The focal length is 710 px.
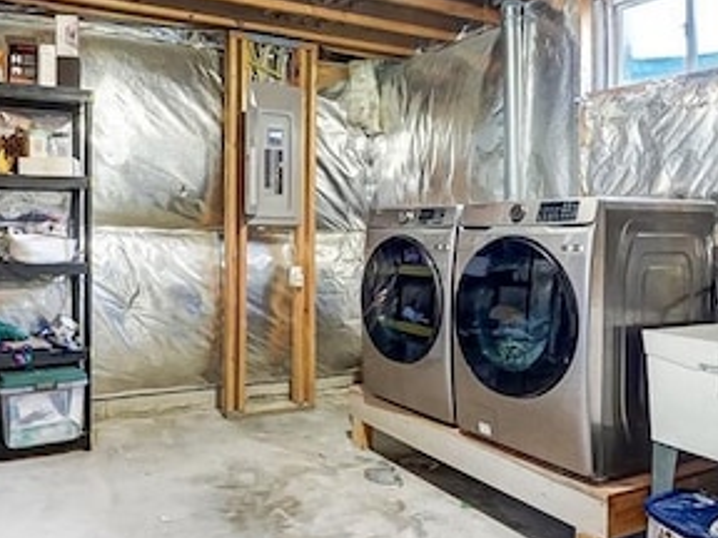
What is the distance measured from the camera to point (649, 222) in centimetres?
233

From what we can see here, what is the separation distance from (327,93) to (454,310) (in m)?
2.40

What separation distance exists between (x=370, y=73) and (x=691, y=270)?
2.79 metres

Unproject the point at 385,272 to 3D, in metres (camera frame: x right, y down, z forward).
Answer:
(0.11, 0.01, 3.29)

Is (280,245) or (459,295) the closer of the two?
(459,295)

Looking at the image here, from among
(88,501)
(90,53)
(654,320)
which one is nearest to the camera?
(654,320)

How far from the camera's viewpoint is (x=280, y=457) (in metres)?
3.40

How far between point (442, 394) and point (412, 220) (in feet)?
2.46

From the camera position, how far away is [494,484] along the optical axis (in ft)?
8.52

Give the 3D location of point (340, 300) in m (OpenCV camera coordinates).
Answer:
(-0.14, 0.20, 4.80)

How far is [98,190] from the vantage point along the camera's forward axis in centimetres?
397

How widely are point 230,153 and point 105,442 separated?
5.68 ft

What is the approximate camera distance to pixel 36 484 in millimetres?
2984

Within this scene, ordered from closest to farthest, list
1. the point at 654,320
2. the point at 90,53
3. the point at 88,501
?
the point at 654,320
the point at 88,501
the point at 90,53

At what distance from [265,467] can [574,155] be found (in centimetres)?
202

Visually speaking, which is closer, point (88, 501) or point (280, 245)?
point (88, 501)

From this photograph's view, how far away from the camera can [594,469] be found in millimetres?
2282

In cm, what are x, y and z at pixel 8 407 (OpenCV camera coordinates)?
(-163, 64, 325)

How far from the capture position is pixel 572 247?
2.28m

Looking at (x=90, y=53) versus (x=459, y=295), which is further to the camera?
(x=90, y=53)

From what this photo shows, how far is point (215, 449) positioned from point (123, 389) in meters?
0.92

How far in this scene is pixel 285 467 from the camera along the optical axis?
3250mm

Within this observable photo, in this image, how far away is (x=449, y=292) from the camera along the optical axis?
9.25ft
